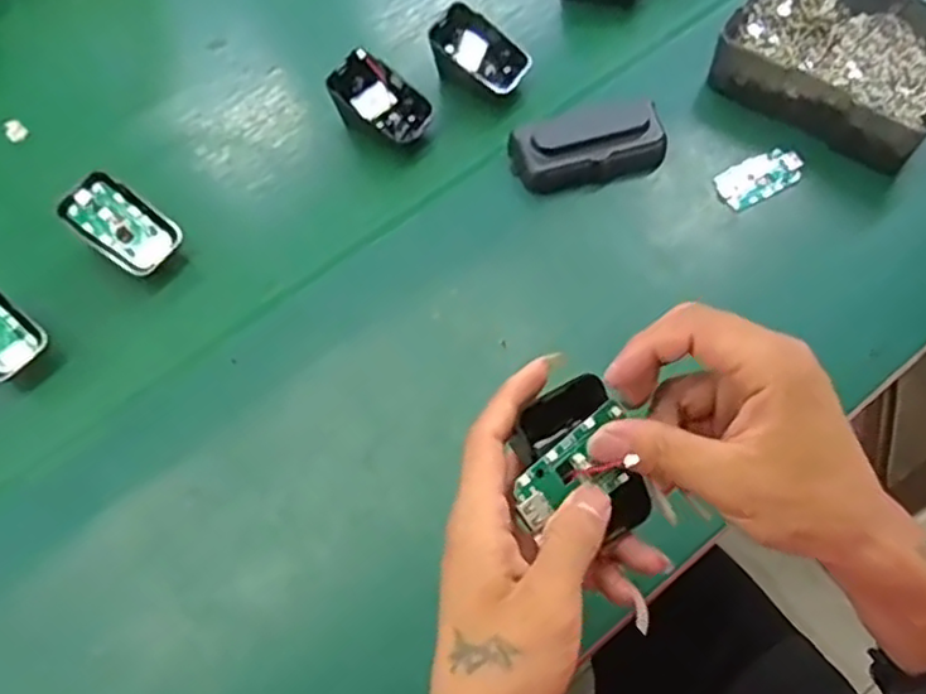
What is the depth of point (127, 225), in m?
0.50
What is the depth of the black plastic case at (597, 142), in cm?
55.3
